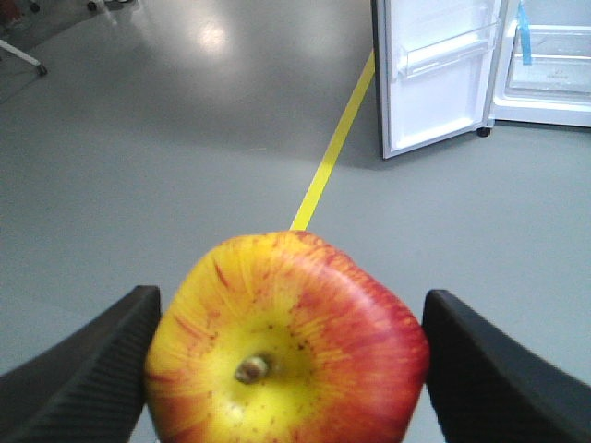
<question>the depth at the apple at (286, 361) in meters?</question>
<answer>0.11 meters</answer>
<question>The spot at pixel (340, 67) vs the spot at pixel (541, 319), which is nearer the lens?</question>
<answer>the spot at pixel (541, 319)</answer>
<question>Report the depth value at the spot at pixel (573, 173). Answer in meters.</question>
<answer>1.46 meters</answer>
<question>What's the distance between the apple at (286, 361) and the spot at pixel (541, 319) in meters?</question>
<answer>1.28 meters</answer>
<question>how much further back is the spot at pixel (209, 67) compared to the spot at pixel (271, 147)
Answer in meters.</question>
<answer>0.50 meters</answer>
